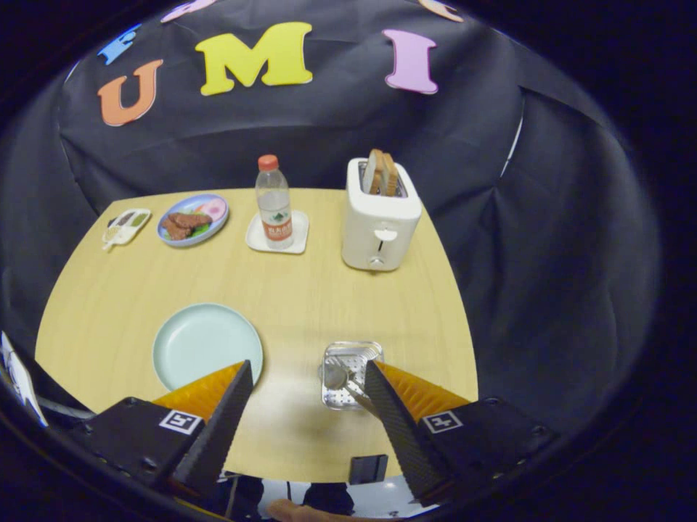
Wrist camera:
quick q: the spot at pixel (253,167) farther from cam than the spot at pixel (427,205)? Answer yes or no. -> No.
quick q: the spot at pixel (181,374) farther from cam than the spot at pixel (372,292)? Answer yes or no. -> No.
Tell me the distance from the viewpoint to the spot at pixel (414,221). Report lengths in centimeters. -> 36 cm.
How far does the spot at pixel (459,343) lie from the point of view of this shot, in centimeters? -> 38 cm.
